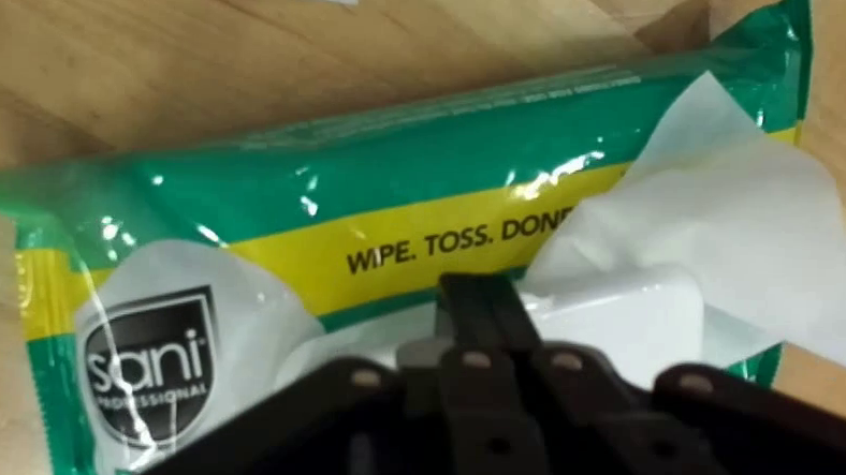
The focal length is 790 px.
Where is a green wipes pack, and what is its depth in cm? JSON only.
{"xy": [216, 252], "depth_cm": 17.3}
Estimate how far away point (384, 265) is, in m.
0.184
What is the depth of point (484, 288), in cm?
15.8
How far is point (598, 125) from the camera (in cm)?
19.5
